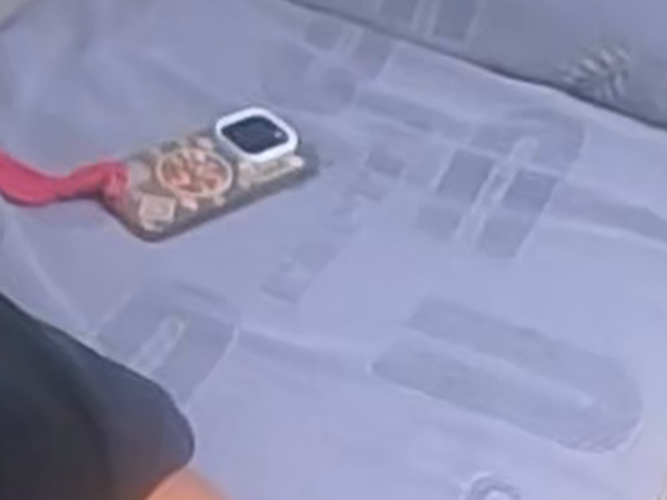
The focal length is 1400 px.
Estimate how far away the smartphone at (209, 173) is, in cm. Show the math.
Edge pixels: (112, 214), (297, 132)
True size parallel to the image plane ≈ 13.5 cm
Size in the image = sqrt((297 - 112)^2 + (214 - 132)^2) = 202 px
Distance = focal length * true size / size in the image = 1400 * 13.5 / 202 = 93.6 cm
